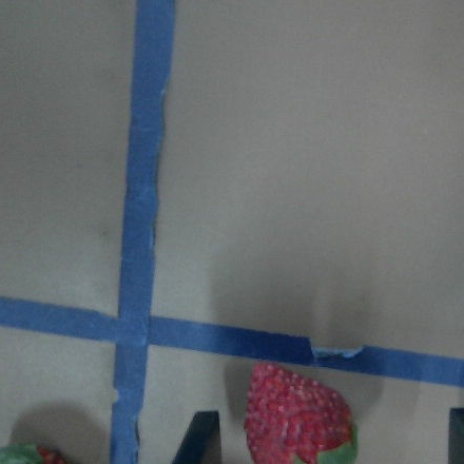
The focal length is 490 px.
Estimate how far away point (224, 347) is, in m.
0.150
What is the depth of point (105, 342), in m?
0.149
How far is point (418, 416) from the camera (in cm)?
15.7
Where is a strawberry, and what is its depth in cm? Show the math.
Location: (302, 442)
Edge pixels: (247, 416), (355, 458)
Span in pixels = sqrt((355 - 247)^2 + (458 - 416)^2) = 116 px
True span ≈ 3.2 cm
Depth = focal length * true span / span in pixels = 490 * 3.2 / 116 = 13.5 cm
